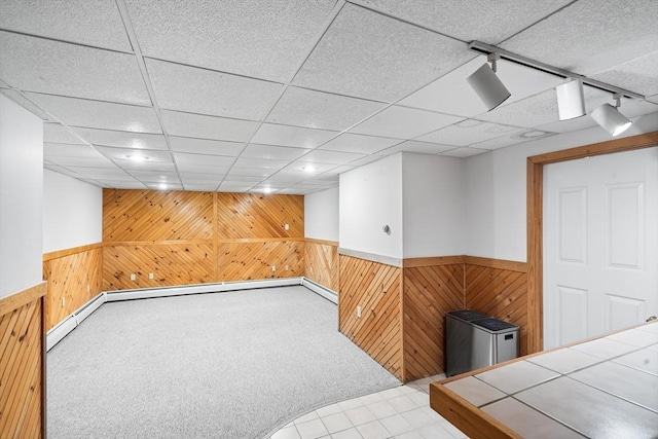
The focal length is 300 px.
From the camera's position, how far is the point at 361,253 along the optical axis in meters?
4.18

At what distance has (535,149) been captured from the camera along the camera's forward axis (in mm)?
2945

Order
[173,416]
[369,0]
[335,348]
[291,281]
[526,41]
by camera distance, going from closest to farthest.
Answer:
[369,0]
[526,41]
[173,416]
[335,348]
[291,281]

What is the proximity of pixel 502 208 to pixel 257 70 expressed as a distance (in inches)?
113

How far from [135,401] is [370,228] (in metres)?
3.10

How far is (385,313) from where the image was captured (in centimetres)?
366

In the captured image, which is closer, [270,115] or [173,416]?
[270,115]

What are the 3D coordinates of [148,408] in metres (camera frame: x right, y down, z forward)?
(-1.66, 1.74, 2.81)

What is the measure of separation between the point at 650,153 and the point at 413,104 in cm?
187

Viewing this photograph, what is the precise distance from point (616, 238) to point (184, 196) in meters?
7.54

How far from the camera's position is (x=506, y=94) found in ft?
4.42

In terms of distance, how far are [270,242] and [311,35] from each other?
7.00 m

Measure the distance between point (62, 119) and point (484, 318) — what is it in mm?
4189

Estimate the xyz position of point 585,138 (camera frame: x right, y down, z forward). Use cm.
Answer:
(217, -69, 257)

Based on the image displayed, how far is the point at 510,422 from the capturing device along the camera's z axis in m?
0.94

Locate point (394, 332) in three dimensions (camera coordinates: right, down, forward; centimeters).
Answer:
(75, 129, 349)

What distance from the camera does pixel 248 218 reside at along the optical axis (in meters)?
7.84

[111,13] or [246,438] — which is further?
[246,438]

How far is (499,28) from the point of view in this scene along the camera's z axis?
1.22 metres

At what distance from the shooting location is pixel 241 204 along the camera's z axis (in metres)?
7.78

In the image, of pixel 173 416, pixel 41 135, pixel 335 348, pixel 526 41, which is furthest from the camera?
pixel 335 348

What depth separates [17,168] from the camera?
1.94m

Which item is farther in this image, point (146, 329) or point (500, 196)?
point (146, 329)
